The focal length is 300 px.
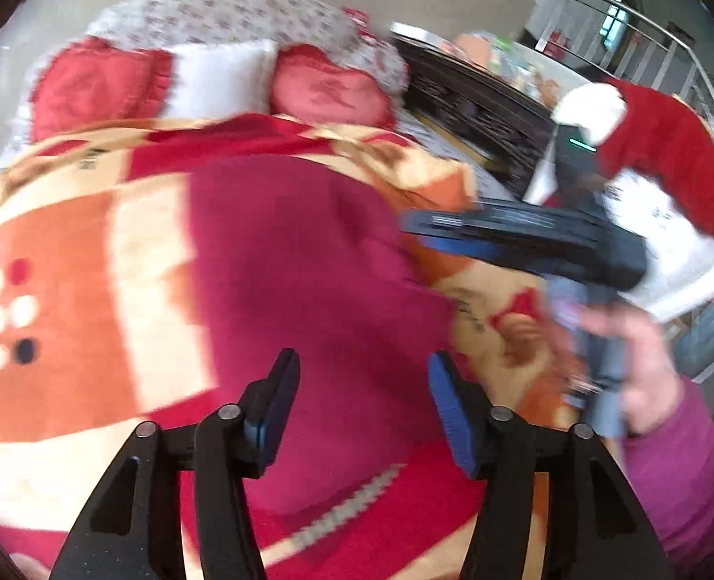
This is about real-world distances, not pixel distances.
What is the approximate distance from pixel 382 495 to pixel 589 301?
19.7 cm

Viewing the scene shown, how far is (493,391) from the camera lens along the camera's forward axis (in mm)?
280

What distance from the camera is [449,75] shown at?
0.930m

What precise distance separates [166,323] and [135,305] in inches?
1.39

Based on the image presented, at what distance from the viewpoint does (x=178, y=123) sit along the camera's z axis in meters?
0.392

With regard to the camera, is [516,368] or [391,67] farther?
[391,67]

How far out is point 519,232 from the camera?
0.144 meters

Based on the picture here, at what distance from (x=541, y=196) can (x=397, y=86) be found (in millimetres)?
760

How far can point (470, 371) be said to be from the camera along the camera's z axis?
0.281 m

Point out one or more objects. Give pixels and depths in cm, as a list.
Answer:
- blanket [470, 311]: 33.6 cm

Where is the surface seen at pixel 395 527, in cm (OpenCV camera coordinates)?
(2.7, 17.0, 16.0)

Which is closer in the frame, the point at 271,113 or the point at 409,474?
the point at 409,474

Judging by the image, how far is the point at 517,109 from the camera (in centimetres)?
77.4

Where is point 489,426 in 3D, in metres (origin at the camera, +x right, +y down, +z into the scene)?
(0.038, 0.040, 0.073)

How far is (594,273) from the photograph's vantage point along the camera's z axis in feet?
0.421

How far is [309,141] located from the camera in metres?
0.397

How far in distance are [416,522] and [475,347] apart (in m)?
0.199

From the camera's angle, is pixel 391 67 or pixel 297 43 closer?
pixel 297 43
